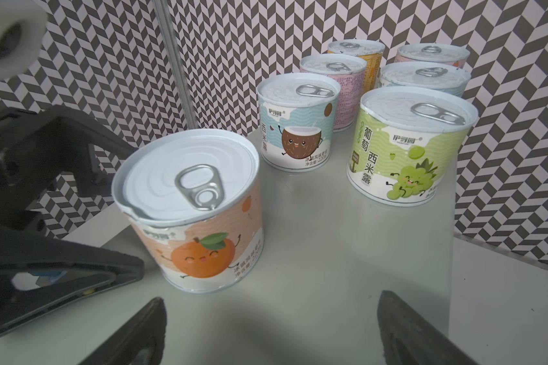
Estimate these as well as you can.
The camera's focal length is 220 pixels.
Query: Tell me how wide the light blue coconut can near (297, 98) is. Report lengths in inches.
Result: That'd be about 2.6in.
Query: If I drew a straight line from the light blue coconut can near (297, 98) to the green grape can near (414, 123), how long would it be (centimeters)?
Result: About 8.7cm.
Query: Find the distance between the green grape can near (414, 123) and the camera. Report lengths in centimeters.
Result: The depth is 13.9cm.
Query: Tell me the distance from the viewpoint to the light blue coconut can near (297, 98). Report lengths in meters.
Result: Estimated at 0.186m.
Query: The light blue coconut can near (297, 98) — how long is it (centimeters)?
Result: That's around 9.9cm.
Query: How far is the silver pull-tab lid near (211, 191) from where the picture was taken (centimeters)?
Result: Maybe 10.7cm.
